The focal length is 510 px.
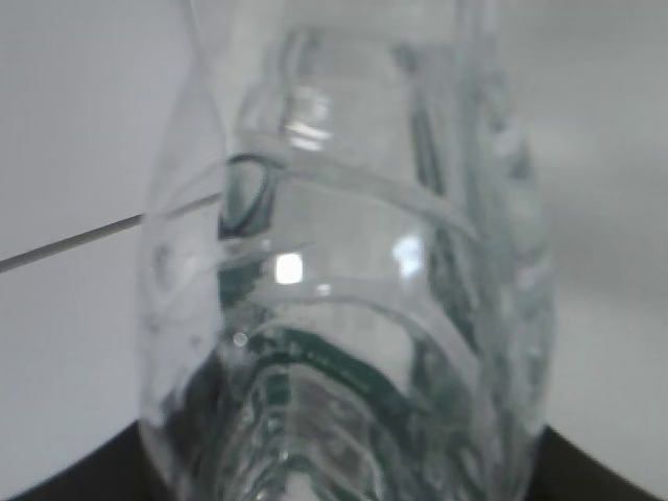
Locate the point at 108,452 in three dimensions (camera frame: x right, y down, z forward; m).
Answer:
(-0.033, 0.032, 0.075)

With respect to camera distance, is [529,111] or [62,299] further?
[62,299]

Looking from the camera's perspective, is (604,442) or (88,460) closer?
(88,460)

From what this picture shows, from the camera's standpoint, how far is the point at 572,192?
225mm

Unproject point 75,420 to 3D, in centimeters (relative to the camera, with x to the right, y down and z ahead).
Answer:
(-19.3, 13.9, 38.7)

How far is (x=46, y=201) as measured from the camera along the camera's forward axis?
1.135ft

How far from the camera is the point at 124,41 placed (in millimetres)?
366

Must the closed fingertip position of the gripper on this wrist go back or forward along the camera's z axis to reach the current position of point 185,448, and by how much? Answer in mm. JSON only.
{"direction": "back", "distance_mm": 40}

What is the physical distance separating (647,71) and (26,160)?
0.345m

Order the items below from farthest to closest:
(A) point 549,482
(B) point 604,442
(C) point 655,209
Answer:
(B) point 604,442 → (C) point 655,209 → (A) point 549,482

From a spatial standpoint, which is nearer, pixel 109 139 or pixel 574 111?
pixel 574 111

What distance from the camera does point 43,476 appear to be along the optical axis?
37.7cm

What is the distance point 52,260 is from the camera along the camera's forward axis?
0.355m

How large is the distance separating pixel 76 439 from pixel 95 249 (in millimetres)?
146

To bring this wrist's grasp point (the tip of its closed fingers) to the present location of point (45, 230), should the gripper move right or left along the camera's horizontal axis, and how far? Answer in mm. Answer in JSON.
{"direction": "left", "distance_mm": 196}

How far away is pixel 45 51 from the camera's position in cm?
33.4

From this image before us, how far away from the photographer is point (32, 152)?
1.105ft

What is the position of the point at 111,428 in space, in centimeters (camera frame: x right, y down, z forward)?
(-17.5, 15.3, 40.6)

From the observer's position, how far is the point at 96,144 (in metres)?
0.362

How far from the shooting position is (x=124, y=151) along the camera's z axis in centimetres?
37.5

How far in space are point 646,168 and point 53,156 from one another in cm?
34.1

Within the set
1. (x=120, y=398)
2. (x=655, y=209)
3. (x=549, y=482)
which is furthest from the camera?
(x=120, y=398)

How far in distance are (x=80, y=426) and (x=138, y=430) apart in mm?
365

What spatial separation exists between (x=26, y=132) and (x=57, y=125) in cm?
1.9

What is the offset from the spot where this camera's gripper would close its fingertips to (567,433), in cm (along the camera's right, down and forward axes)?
(12.0, 7.3, 15.1)

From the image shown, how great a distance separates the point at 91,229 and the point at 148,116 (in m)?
0.092

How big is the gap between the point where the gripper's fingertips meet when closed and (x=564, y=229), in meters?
0.156
